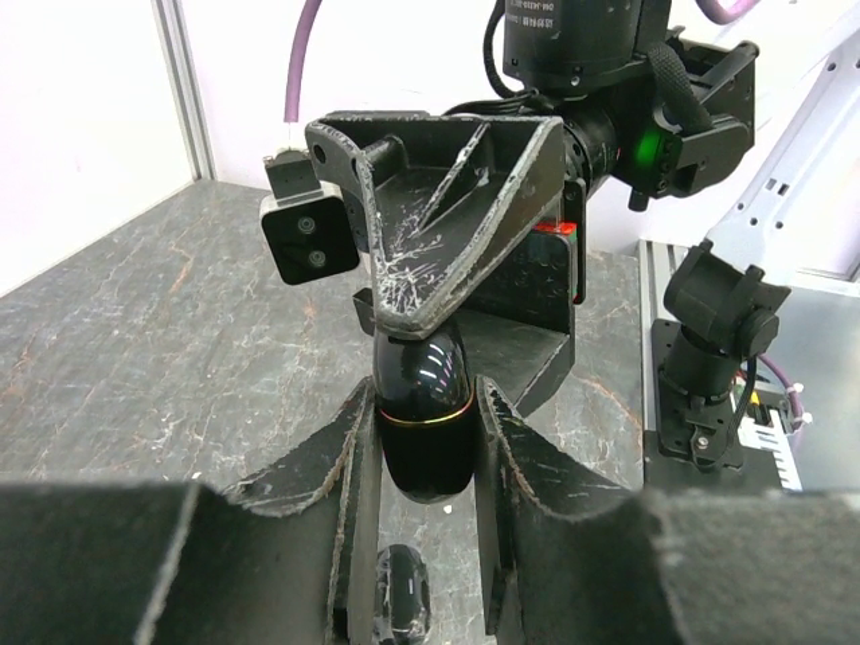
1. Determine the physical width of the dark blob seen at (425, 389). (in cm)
That'd be about 2.3 cm.
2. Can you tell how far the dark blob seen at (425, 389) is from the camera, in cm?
11.7 cm, roughly.
